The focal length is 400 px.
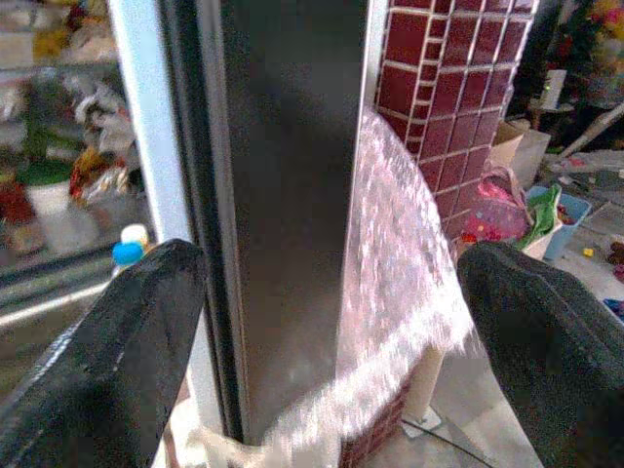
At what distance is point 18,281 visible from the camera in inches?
28.22

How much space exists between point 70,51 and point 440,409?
1052mm

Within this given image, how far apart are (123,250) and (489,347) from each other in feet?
1.41

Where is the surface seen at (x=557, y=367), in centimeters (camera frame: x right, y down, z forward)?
(4.1, 2.3, 6.5)

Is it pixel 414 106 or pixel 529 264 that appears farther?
pixel 414 106

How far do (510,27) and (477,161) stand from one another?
0.16 m

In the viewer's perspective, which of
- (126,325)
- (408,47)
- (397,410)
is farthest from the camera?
(397,410)

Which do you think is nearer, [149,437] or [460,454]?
[149,437]

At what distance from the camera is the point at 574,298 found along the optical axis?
2.68 inches

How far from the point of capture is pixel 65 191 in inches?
28.22

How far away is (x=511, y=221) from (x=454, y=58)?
0.52 m

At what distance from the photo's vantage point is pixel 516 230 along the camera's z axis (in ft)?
2.68

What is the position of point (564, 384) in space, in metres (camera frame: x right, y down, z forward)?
(0.042, 0.026, 0.064)

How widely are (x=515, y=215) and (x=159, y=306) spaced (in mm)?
871

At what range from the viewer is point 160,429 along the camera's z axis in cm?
7.3

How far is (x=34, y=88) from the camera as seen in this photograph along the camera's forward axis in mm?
750

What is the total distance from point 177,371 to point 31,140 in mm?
801

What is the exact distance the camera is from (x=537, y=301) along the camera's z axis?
7.0 cm

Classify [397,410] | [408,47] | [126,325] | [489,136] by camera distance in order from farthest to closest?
[397,410]
[489,136]
[408,47]
[126,325]

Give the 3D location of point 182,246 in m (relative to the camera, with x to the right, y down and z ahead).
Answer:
(-0.030, 0.004, 0.091)

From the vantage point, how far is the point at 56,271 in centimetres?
74.2

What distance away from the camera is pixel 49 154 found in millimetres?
709

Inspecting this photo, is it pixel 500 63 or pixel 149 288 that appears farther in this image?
pixel 500 63
